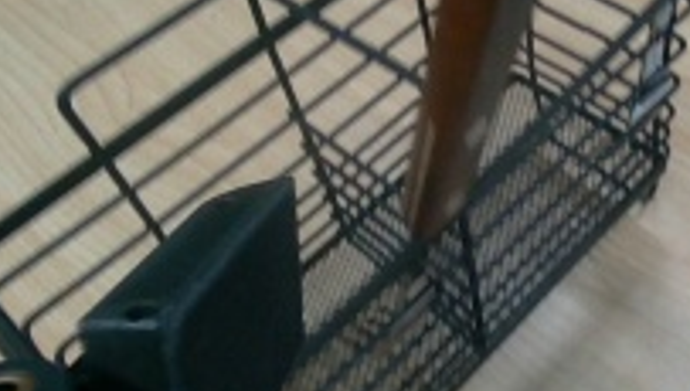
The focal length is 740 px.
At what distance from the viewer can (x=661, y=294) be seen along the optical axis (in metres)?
0.272

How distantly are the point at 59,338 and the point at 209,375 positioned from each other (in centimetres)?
27.7

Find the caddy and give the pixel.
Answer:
(345, 209)

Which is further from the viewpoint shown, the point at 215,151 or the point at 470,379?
the point at 215,151

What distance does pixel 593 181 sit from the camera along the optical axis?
305 millimetres

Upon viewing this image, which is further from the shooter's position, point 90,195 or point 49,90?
point 49,90

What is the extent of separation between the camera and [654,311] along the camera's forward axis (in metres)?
0.269

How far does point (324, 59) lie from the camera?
0.399 metres

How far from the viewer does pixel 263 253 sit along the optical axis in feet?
0.295

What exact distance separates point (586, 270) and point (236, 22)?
0.249m

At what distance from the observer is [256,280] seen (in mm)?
89

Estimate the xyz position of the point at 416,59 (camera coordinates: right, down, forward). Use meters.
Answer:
(0.038, -0.070, 0.381)

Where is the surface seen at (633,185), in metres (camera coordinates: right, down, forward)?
(0.110, -0.004, 0.268)

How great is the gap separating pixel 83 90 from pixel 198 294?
376 millimetres

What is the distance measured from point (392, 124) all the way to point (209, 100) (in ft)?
0.349

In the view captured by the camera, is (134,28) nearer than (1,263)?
No

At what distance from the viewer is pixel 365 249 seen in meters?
0.312

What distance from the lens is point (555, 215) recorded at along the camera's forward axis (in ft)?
0.980
